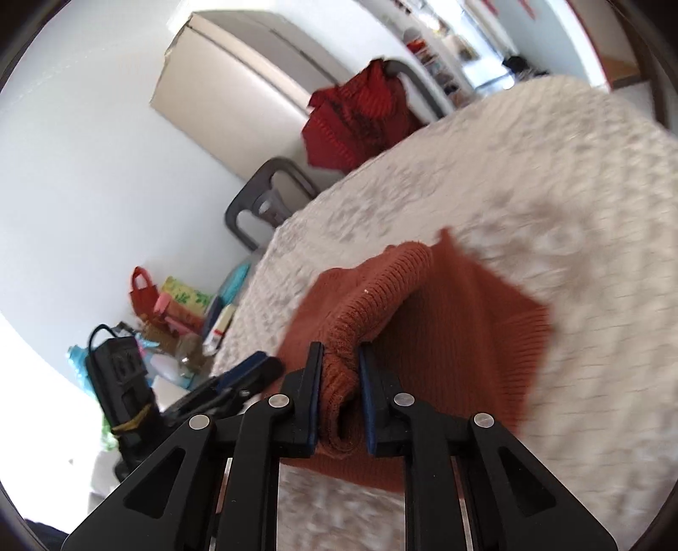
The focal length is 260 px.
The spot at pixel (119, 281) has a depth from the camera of 26.5 inches.
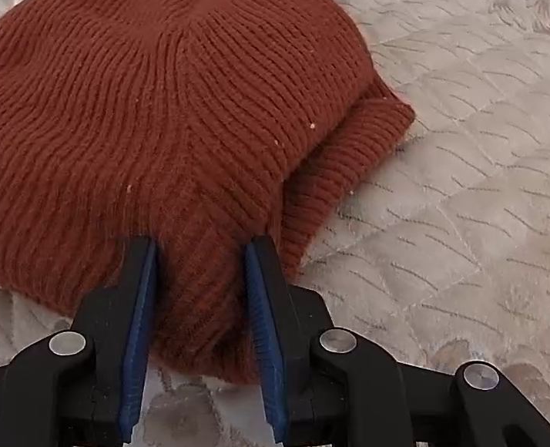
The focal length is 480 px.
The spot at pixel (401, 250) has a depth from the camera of 5.6 inches.
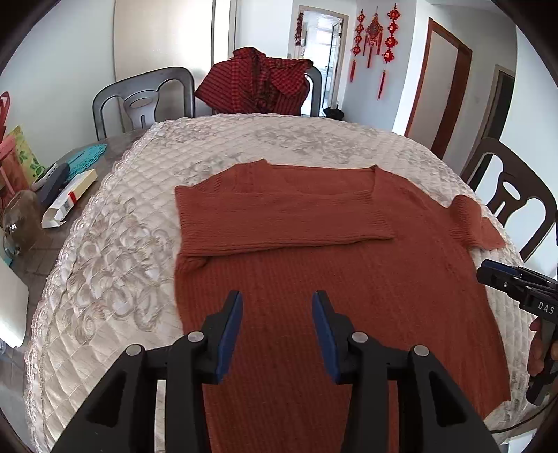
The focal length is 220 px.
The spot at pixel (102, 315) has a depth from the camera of 5.2 inches.
